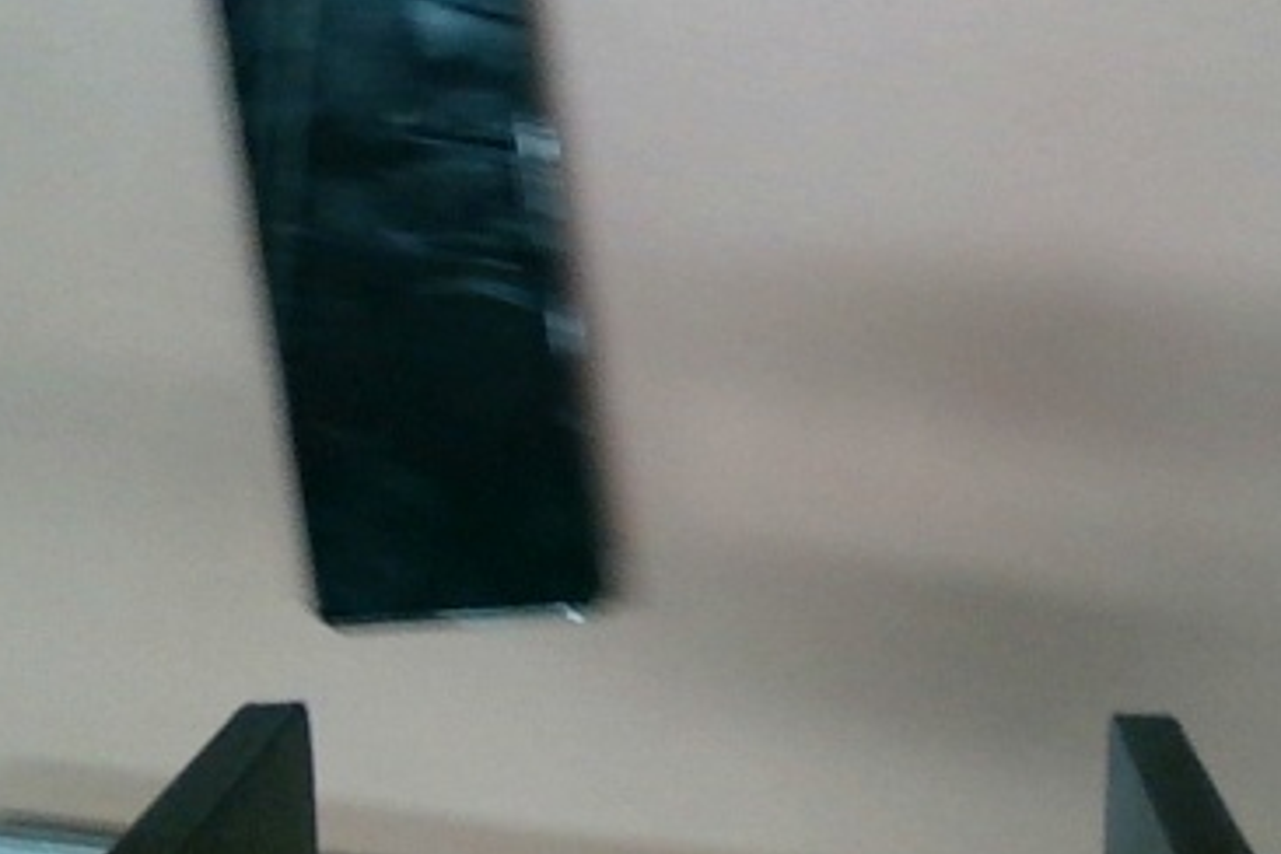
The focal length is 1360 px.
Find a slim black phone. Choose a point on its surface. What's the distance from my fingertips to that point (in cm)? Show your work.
Where the fingertips would meet: pixel (724, 747), depth ≈ 16.4 cm
Slim black phone: pixel (404, 152), depth ≈ 30.5 cm
Ahead = object depth - fingertip depth = 30.5 - 16.4 = 14.1 cm
Right of the fingertips ≈ -8.1 cm
Down from the fingertips ≈ -8.3 cm
Distance = √(ahead² + right² + down²) = √(14.1² + (-8.1)² + (-8.3)²) = 18.3 cm
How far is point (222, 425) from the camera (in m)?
0.325
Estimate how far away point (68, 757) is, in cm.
34.2
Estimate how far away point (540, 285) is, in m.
0.309
